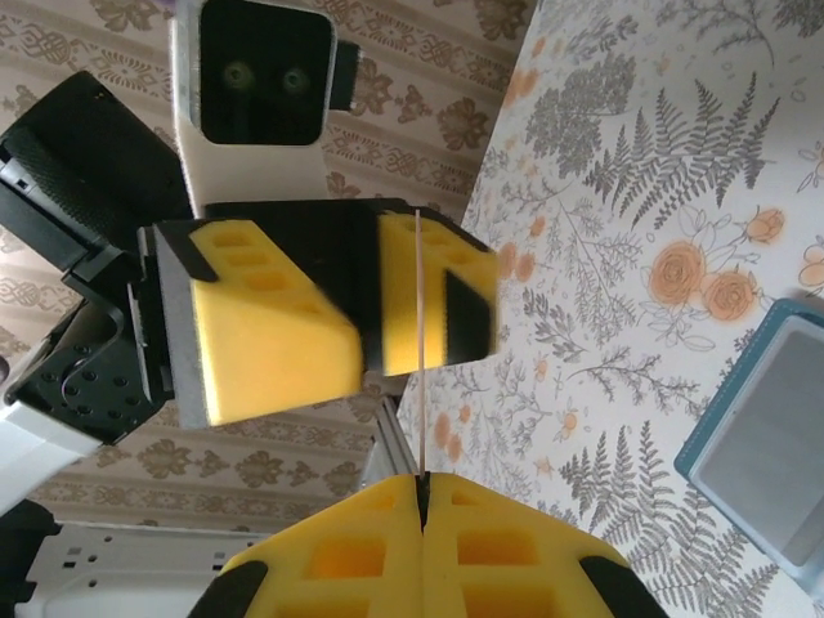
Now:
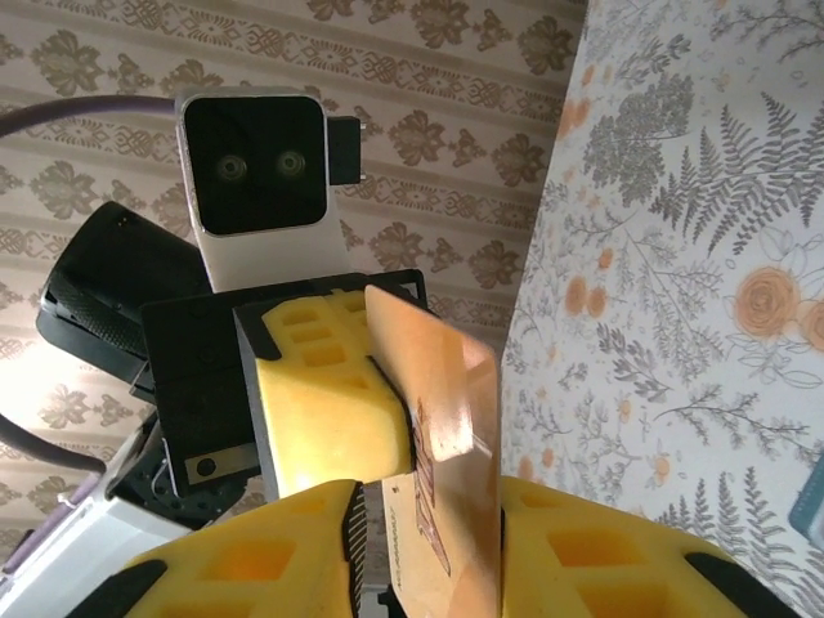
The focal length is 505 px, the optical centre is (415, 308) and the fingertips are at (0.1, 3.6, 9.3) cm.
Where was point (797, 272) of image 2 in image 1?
[706, 247]
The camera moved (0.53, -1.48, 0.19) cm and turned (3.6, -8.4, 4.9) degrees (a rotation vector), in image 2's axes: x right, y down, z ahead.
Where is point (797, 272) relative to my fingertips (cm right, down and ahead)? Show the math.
Same point in image 1: (706, 247)
Lens distortion: small
With the camera's turn undone = (706, 247) rotated by (-3.6, 8.4, -4.9) degrees = (806, 244)
Parallax in y = 244 - 272 = -28 px
Pixels from centre = 244 - 308 = -64 px
Depth = (focal length * move down - pixels from centre * move ahead) / parallax = (505 * (-1.48) - (-64) * 0.19) / (-28) = (-747.4 - (-12.16)) / (-28) = -735.24 / (-28) = 26.3 cm
Right of the camera: about 20.2 cm
Down from the camera: about -1.9 cm
From the fingertips = (right, down, depth) - fingertips = (20.2, -1.9, 26.3) - (0.1, 3.6, 9.3) = (20.1, -5.5, 17.0) cm
Between the fingers? no
